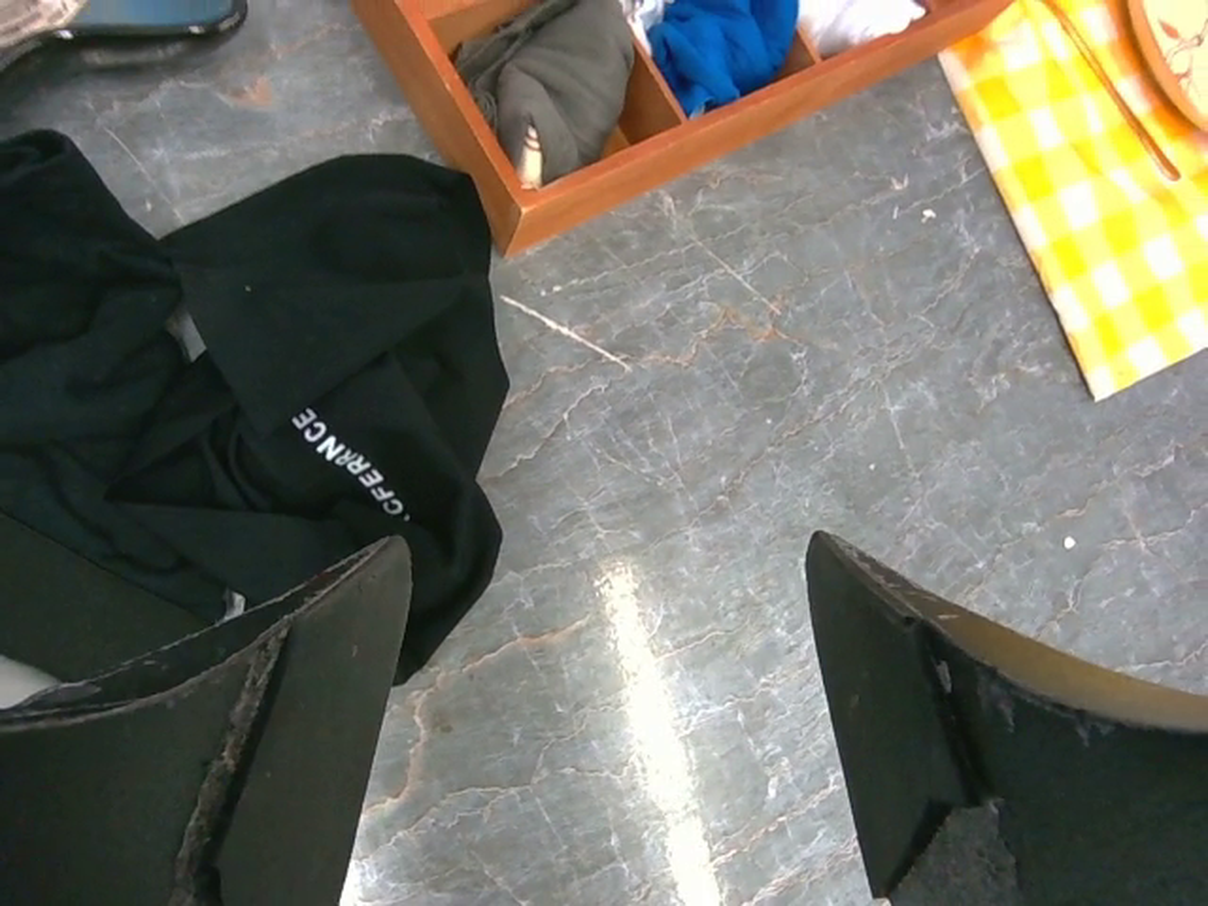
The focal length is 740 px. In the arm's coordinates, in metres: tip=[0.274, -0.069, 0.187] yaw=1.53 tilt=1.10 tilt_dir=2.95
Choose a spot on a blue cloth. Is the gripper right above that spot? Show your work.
Blue cloth: pixel (714, 48)
Going straight down, the gripper lands at: (497, 575)
Offset right in the picture ≈ 0.083 m
Offset up in the picture ≈ 0.231 m
Picture right, in the arm's axes = (cos(yaw), sin(yaw)) = (cos(1.53), sin(1.53)) = (0.041, 0.999)
Picture up, in the arm's axes = (-sin(yaw), cos(yaw)) = (-0.999, 0.041)
Move = offset right × picture right + offset up × picture up = 0.083 × (0.041, 0.999) + 0.231 × (-0.999, 0.041) = (-0.227, 0.092) m
New position = tip + move = (0.274, -0.069) + (-0.227, 0.092) = (0.047, 0.023) m
Distance to move = √((-0.227)² + 0.092²) = 0.245 m
Lined up (within 0.02 m)? 0.245 ≥ 0.02, so no
